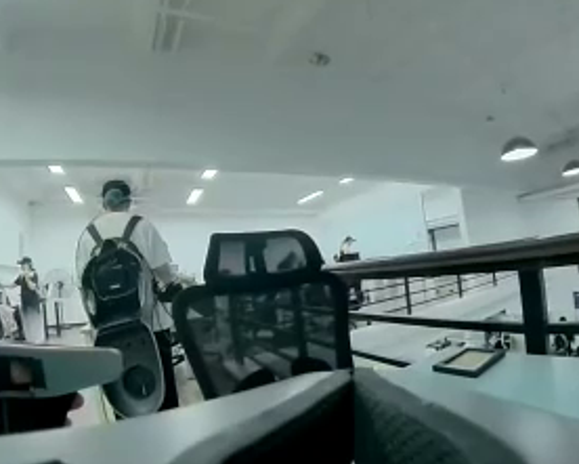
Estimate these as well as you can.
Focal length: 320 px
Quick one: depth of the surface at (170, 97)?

Approximately 2.967 meters.

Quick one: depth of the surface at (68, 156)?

Approximately 2.602 meters.

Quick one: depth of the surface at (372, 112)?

Approximately 3.691 meters.

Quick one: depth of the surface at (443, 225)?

Approximately 5.062 meters.

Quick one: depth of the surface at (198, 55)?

Approximately 3.049 meters.

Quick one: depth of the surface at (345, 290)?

Approximately 0.995 meters.

